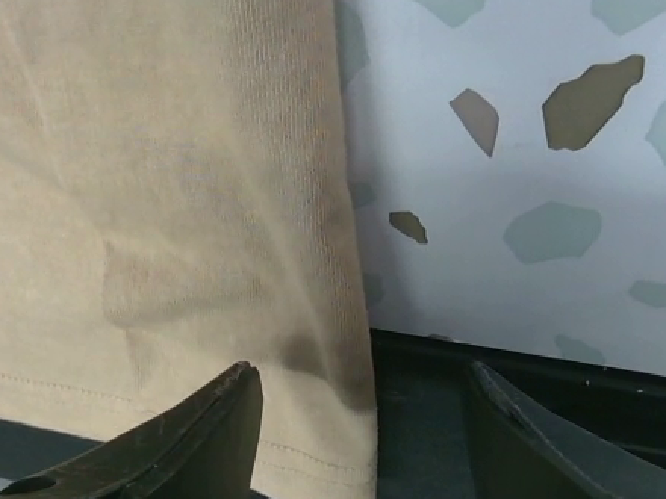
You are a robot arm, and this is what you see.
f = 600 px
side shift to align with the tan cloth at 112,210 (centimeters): 6.2 to the left
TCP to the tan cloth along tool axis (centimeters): 3.2
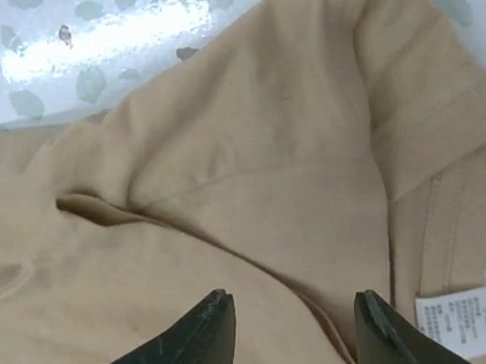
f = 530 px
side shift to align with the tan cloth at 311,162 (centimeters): 0.7 to the right
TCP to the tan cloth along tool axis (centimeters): 6.5
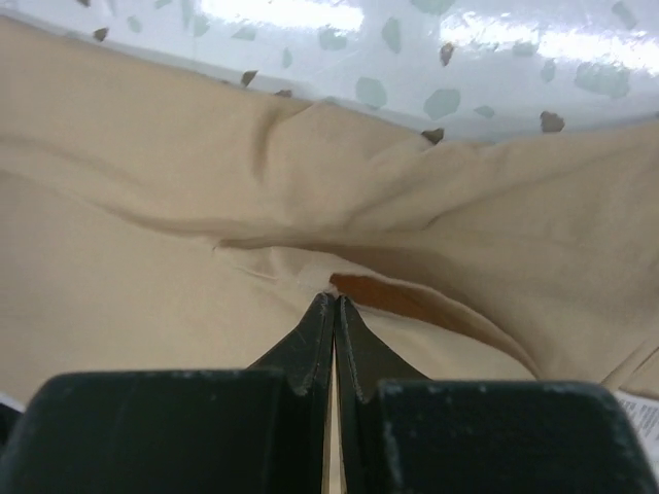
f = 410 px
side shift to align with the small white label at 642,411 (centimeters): 14.9 to the right
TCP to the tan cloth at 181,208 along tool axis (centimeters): 9.2
